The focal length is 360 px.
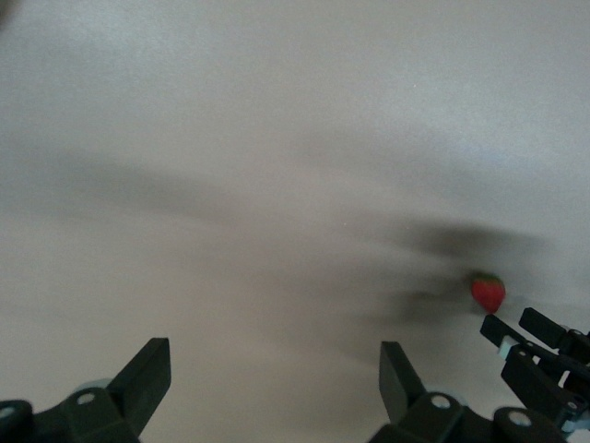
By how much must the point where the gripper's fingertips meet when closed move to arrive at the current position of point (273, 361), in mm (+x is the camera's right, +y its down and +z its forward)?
(-17, 87, 228)

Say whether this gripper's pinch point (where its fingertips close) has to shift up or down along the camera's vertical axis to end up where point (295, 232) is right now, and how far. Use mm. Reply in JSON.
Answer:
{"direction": "up", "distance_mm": 56}

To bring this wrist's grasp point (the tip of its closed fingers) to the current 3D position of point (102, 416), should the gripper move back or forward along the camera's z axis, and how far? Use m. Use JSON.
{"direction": "back", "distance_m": 0.070}

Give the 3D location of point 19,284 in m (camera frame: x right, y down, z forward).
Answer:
(-0.269, 0.057, 0.343)

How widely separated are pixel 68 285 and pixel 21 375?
128 millimetres

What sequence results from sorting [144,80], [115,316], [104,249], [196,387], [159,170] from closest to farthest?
[144,80], [159,170], [104,249], [115,316], [196,387]

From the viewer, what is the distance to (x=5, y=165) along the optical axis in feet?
1.00

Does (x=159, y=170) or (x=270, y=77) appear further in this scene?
(x=159, y=170)

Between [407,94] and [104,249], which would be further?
[104,249]

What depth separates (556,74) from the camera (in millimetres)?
305

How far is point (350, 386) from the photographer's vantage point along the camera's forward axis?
0.41 metres

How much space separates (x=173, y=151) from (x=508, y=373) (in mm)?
333

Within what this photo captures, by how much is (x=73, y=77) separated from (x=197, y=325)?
250mm

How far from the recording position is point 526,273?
1.225 feet

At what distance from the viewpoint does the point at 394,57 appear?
0.961ft

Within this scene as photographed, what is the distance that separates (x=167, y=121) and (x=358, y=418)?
392 millimetres

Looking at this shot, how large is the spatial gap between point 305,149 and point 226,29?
0.11 m

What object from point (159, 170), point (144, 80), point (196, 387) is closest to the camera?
point (144, 80)

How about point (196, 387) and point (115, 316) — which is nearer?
point (115, 316)

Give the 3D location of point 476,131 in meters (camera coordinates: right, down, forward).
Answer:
(0.159, -0.084, 0.318)

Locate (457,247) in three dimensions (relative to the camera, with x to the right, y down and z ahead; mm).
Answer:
(160, 22, 357)

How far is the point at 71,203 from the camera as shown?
12.55 inches

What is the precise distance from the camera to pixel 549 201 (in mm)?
346

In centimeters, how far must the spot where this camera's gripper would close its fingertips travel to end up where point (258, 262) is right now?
19.0

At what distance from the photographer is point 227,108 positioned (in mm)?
299

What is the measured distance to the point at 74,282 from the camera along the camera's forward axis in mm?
346

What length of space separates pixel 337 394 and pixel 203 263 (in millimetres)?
222
